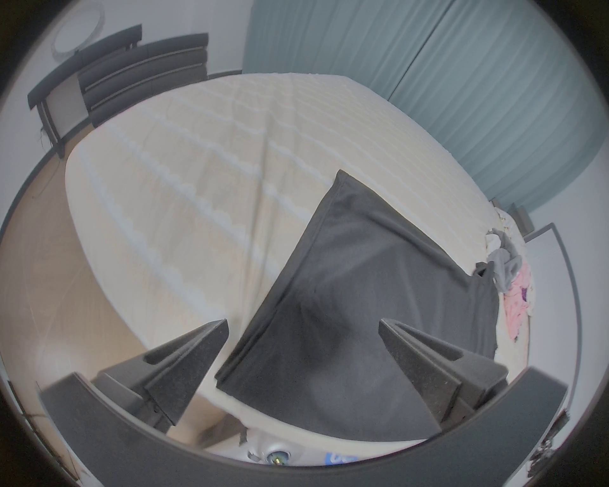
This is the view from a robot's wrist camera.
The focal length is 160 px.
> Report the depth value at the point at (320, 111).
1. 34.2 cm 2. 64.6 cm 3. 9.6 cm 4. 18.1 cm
1.
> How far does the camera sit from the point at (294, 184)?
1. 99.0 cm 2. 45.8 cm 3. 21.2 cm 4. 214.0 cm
3.
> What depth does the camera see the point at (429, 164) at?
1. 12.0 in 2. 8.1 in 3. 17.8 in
3.
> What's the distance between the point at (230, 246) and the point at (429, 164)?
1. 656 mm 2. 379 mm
1.
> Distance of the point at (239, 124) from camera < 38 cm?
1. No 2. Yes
2.
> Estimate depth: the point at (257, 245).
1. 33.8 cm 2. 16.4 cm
2.
